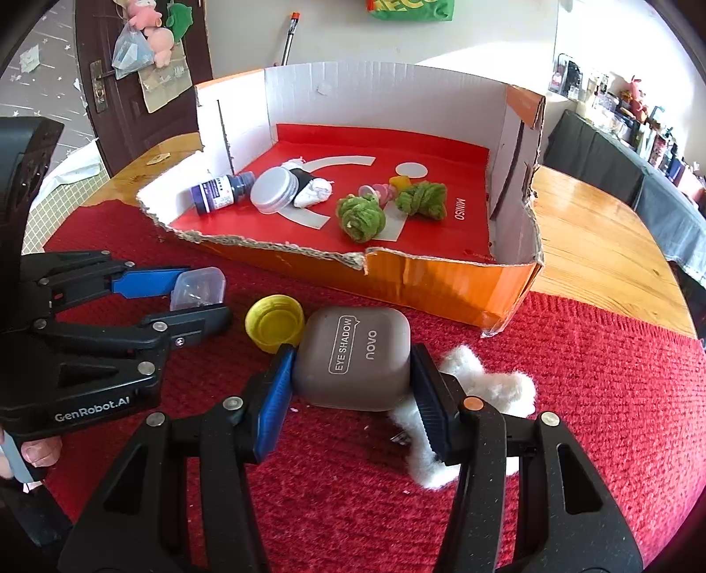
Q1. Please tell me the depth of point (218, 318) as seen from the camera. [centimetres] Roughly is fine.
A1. About 13 cm.

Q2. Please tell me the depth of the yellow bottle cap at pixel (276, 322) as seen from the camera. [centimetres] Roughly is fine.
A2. About 14 cm.

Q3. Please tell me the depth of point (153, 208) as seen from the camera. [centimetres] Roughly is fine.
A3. About 19 cm.

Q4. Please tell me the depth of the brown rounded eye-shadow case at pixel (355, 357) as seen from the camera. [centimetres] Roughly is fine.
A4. About 11 cm.

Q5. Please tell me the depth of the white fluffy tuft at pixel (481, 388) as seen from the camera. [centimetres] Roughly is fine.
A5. About 10 cm.

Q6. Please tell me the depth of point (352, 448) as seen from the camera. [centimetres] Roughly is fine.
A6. About 10 cm.

